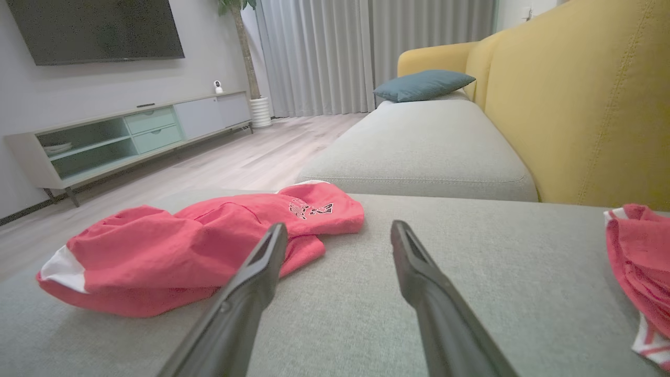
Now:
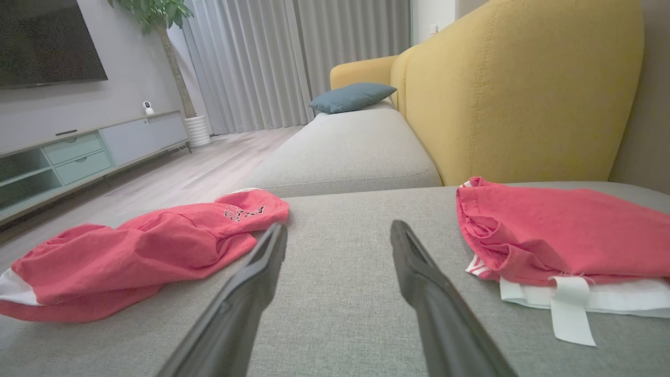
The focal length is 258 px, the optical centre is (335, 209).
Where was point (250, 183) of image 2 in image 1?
[311, 171]
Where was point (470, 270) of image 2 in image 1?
[641, 350]
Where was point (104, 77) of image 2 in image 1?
[182, 55]
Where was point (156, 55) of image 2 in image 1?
[229, 36]
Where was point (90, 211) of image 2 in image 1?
[160, 180]
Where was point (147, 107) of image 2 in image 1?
[217, 86]
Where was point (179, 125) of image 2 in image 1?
[244, 106]
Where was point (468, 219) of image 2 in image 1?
[630, 267]
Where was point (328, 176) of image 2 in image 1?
[398, 173]
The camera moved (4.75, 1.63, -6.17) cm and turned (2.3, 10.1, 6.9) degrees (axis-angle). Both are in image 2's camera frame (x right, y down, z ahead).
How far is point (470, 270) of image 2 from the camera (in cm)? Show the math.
Match in image 1: (641, 350)
Lens distortion: too large to triangulate
Estimated depth ≈ 23.8 cm
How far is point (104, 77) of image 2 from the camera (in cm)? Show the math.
Match in image 1: (182, 55)
Lens distortion: too large to triangulate
Estimated depth ≈ 227.0 cm
